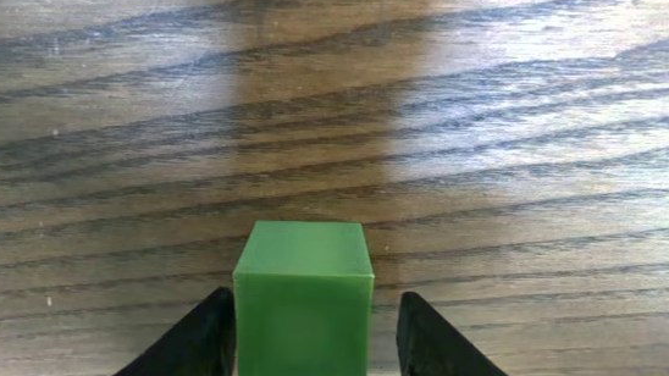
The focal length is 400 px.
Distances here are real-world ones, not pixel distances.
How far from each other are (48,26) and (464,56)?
0.299ft

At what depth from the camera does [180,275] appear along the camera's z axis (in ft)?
0.331

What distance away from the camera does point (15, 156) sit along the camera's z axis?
0.091 m

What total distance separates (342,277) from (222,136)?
0.043m

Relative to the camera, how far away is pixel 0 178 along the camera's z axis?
0.303 ft

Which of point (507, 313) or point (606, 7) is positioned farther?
point (507, 313)

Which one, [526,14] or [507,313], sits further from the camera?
[507,313]

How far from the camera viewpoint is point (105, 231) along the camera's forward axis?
9.7 cm

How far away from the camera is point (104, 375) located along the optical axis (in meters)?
0.109

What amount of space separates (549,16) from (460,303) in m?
0.071

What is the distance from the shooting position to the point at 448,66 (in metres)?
0.089

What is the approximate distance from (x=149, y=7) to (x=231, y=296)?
0.064 metres

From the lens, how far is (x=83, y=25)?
8.4 cm

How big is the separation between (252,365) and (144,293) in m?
0.042

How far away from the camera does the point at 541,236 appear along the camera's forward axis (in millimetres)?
101

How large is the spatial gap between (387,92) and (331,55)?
1.5 centimetres

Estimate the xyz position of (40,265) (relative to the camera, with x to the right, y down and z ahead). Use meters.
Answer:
(-0.076, 0.020, 0.099)

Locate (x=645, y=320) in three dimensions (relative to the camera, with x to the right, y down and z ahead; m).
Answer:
(0.082, 0.035, 0.109)

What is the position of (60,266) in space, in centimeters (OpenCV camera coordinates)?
(-7.1, 2.0, 9.9)

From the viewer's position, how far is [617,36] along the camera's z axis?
89 millimetres
